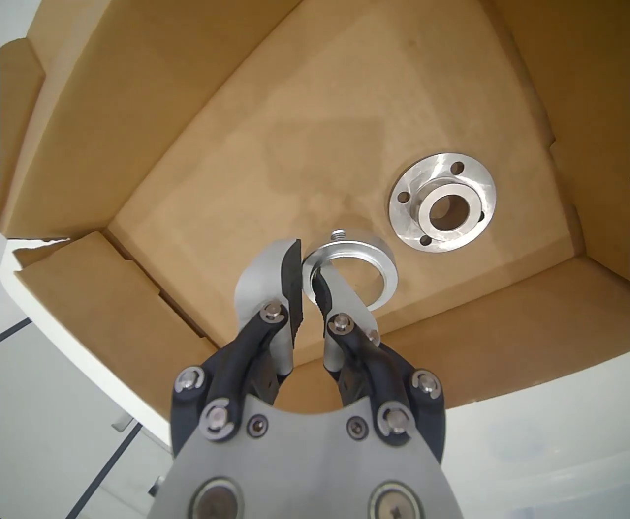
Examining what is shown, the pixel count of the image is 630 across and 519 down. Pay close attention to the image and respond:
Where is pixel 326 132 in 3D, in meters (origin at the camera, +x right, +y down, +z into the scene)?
(0.011, -0.074, 0.132)

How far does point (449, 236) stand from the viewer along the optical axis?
0.399ft

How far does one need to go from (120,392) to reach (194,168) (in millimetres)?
337

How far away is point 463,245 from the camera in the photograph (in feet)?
0.441

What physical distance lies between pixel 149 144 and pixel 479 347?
0.238 m

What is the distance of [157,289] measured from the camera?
0.678ft

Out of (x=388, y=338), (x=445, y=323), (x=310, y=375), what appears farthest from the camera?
(x=310, y=375)

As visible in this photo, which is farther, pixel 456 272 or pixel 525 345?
pixel 456 272

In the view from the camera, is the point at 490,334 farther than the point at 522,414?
No

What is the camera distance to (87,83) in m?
0.095

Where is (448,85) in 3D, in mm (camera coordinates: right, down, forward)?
(70, -88, 110)

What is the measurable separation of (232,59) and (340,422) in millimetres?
171

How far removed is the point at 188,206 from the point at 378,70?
0.147 metres

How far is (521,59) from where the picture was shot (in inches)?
3.86

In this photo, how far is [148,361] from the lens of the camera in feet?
0.587

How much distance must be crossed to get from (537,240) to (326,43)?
161 mm

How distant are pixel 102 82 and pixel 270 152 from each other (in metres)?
0.086

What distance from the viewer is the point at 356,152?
133mm

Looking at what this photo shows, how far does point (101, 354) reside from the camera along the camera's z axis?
6.51 inches

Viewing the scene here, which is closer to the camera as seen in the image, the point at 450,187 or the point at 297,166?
the point at 450,187

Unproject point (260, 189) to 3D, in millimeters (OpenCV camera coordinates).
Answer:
(-30, -48, 154)

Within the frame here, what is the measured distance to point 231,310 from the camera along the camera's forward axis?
0.665ft

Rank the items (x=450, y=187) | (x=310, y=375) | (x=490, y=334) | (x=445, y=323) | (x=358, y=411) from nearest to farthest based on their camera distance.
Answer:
(x=358, y=411) → (x=450, y=187) → (x=490, y=334) → (x=445, y=323) → (x=310, y=375)
